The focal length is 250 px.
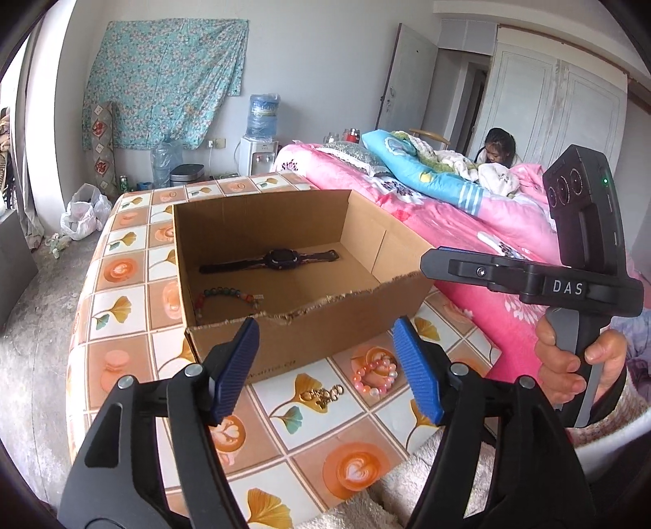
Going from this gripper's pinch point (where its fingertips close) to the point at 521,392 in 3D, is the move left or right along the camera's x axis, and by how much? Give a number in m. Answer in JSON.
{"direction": "right", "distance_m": 0.067}

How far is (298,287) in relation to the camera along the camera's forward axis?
370mm

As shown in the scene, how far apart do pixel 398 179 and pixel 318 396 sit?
84.0 cm

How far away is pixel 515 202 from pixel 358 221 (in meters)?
0.647

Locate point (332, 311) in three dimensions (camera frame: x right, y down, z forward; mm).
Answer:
(4, 47, 217)

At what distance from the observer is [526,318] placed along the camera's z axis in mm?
345

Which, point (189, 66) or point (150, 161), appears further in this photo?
point (150, 161)

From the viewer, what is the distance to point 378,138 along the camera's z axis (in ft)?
2.900

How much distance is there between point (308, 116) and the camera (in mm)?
2093

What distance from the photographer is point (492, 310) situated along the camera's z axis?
0.384 metres

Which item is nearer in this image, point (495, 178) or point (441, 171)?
point (495, 178)

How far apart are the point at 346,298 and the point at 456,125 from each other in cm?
396.8

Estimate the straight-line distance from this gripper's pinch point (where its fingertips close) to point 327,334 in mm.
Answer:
119

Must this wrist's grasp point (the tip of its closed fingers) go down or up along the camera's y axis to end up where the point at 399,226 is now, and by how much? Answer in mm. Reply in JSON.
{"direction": "up", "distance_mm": 82}

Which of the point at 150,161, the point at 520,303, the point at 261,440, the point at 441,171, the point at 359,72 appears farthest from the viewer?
the point at 359,72

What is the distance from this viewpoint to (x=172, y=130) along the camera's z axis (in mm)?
1519

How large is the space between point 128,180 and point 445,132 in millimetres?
3976

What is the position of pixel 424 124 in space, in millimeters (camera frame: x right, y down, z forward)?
(1296, -1799, 2810)

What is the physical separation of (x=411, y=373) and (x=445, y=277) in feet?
0.232

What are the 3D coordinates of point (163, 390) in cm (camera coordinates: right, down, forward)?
(-5.8, 4.6, 6.5)

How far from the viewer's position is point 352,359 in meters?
0.285

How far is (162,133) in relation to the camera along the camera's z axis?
4.875 feet

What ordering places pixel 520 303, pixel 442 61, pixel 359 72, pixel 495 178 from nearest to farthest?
1. pixel 520 303
2. pixel 495 178
3. pixel 359 72
4. pixel 442 61

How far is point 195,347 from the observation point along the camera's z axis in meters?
0.159

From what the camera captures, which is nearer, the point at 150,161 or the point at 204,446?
the point at 204,446

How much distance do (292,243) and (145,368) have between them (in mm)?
311

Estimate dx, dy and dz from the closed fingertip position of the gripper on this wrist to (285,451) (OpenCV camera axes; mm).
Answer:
(-39, 145, 50)
